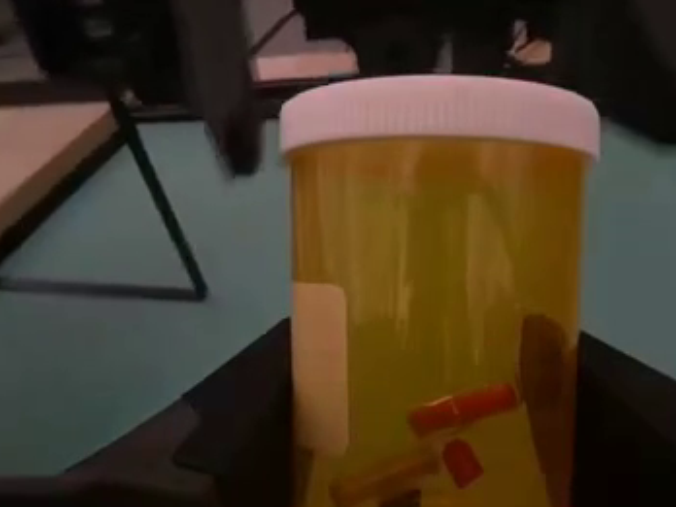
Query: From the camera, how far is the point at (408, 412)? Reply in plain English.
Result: Relative to the camera, the point at (408, 412) sits at a depth of 7.5 centimeters.
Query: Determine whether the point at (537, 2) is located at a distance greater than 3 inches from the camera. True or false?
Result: true
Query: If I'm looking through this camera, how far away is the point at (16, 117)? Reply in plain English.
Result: Measured from the camera, the point at (16, 117) is 35.3 centimeters away.
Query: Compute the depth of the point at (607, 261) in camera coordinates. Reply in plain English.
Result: Measured from the camera, the point at (607, 261) is 37.8 centimeters away.
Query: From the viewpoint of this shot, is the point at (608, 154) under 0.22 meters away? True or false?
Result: false
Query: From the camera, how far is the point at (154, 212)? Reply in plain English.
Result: The distance between the lens and the point at (154, 212) is 53.1 centimeters.
